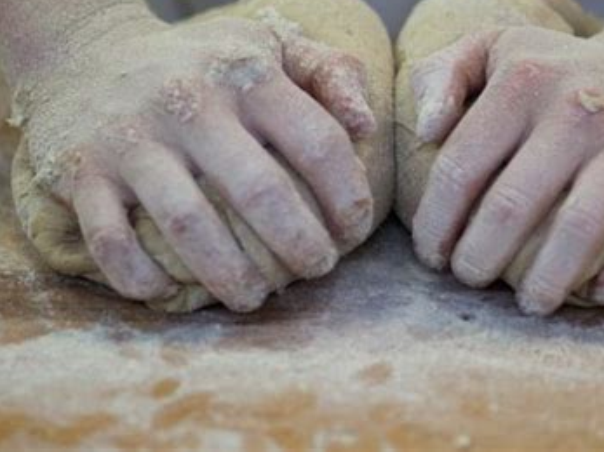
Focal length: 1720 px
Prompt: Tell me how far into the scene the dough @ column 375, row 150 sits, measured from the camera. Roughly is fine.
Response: It's roughly 71 centimeters from the lens.

